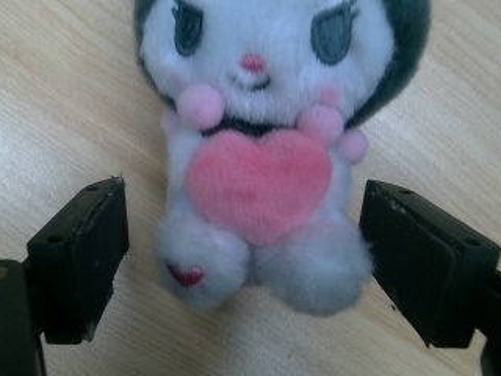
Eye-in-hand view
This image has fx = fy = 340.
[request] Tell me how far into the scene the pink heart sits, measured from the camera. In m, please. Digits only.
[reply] 0.069
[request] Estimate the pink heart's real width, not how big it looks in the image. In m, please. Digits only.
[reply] 0.027
